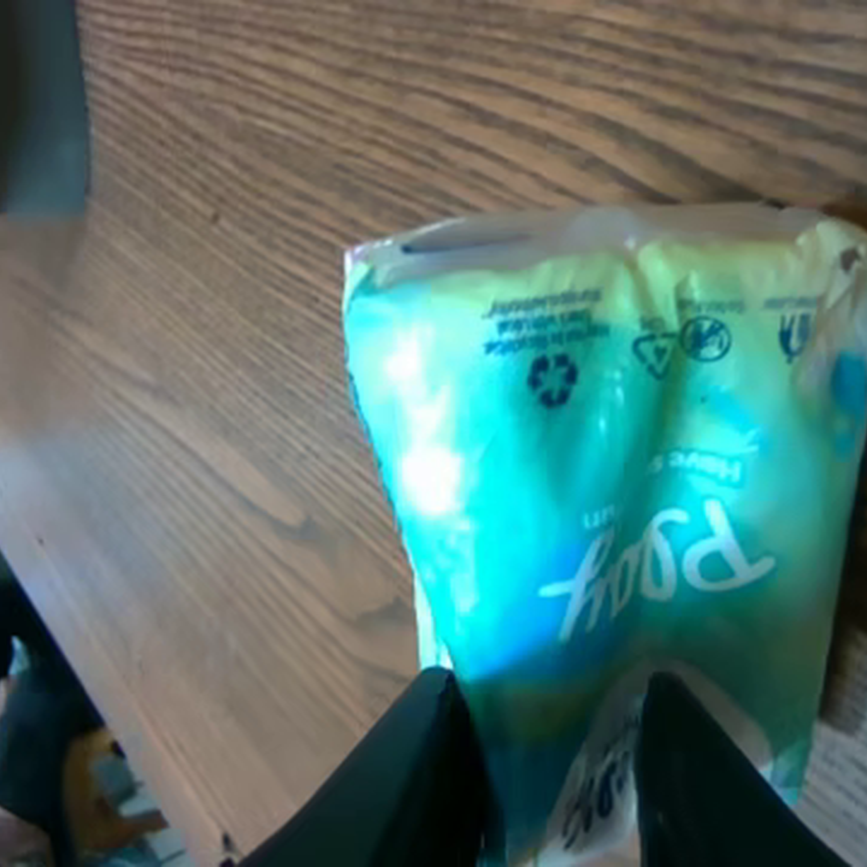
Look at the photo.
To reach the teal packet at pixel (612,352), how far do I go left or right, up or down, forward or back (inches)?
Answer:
Seen from the gripper's frame, the fingertips reach the teal packet by moving 0.3 inches to the right, 1.9 inches up and 0.1 inches back.
